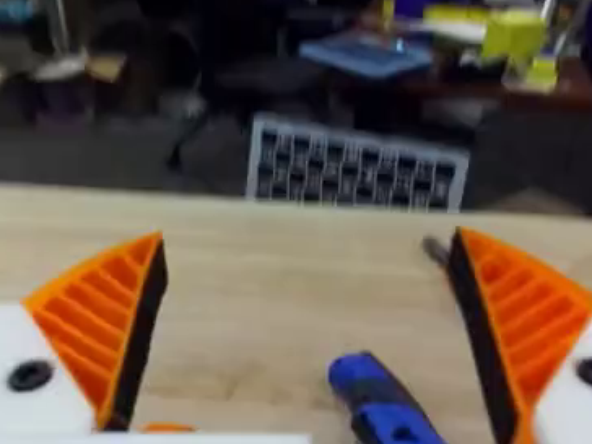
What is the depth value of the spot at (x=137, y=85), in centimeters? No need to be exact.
roughly 331 cm
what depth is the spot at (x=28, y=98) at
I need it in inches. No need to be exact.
roughly 128 in
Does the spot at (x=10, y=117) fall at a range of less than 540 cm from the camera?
yes
